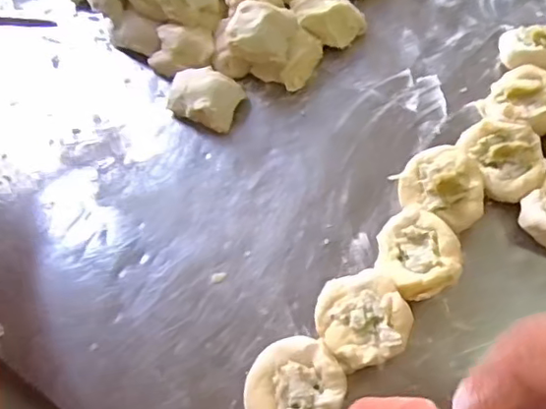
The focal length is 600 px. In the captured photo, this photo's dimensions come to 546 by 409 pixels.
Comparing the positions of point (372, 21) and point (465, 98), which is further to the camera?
point (372, 21)

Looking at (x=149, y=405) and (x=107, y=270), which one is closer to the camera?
(x=149, y=405)

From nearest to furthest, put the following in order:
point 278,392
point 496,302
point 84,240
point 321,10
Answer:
point 278,392
point 496,302
point 84,240
point 321,10

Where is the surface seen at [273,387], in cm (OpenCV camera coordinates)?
(0.0, 9.7, 31.5)

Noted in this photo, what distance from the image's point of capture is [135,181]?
41.7 cm

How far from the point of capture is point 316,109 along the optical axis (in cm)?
43.0

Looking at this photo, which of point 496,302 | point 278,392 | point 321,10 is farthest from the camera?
point 321,10

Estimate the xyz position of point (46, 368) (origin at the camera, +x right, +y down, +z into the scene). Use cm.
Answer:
(-13.1, 9.5, 35.2)

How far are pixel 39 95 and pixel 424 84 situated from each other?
0.950 feet

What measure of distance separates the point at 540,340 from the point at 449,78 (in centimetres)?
27.2

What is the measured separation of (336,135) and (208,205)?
10.3 cm

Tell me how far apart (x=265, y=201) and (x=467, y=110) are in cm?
15.5

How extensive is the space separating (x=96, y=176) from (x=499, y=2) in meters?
0.33

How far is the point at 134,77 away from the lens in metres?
0.46

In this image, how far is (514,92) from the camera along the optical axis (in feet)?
1.25

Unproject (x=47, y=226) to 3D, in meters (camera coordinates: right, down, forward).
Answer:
(-0.150, 0.015, 0.403)

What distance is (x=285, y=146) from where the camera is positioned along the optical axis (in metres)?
0.42

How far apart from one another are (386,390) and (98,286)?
0.609 feet

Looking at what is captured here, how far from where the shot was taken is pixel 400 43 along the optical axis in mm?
452

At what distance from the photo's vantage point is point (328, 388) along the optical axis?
0.31 metres

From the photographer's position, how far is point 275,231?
15.20 inches

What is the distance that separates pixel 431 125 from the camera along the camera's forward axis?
41.1 centimetres

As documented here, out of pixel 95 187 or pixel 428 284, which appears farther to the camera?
pixel 95 187
